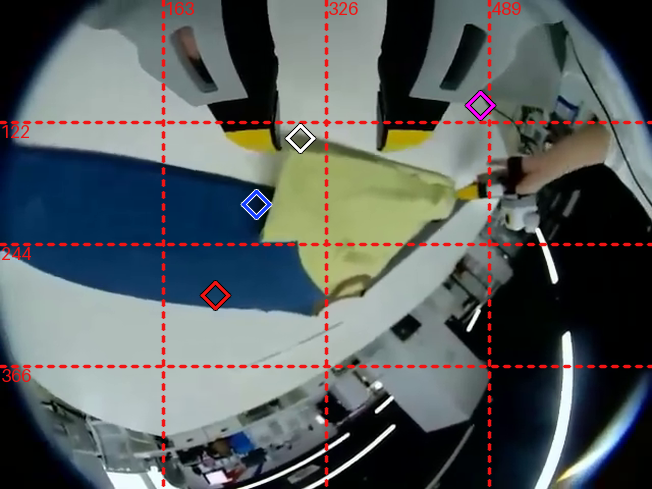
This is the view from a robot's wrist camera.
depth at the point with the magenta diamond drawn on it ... 26.4 centimeters
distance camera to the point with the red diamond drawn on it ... 18.5 centimeters
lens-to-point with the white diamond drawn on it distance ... 14.2 centimeters
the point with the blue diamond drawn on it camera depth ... 15.4 centimeters
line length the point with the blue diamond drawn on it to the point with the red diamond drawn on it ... 10.2 centimeters
